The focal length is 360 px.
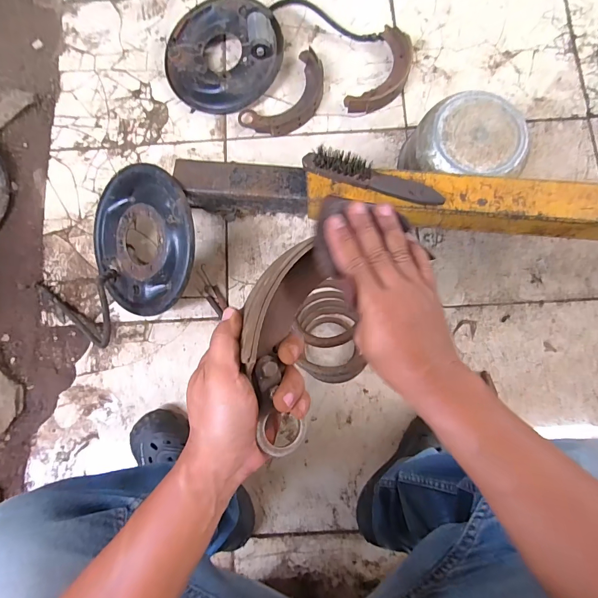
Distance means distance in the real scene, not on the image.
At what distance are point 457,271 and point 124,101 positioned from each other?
0.835 meters

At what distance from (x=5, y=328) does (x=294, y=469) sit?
0.664 metres

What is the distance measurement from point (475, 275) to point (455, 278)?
41mm

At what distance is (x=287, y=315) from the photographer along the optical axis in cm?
28.7

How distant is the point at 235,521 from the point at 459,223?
0.610m

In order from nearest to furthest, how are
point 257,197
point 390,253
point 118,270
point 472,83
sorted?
point 390,253
point 257,197
point 118,270
point 472,83

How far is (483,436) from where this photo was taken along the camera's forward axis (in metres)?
0.262

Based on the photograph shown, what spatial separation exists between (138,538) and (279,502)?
0.486 metres

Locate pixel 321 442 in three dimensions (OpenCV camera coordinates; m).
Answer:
(0.043, 0.274, 0.682)

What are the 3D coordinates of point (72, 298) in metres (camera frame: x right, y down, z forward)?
(-0.478, -0.002, 0.754)

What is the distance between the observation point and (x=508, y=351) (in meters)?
0.703

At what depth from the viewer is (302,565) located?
640 mm

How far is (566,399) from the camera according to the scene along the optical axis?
2.246 ft

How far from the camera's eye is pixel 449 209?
58.0cm

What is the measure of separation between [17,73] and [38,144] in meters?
0.171

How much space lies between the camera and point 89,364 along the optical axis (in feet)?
2.365

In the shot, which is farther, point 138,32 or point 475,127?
point 138,32

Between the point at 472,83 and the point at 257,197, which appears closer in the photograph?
the point at 257,197

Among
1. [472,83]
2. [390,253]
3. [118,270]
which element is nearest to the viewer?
[390,253]

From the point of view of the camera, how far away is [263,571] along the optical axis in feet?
2.094

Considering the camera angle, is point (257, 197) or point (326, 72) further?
point (326, 72)

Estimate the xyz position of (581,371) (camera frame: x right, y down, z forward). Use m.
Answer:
(0.548, 0.142, 0.693)

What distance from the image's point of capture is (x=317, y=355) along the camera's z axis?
27.68 inches
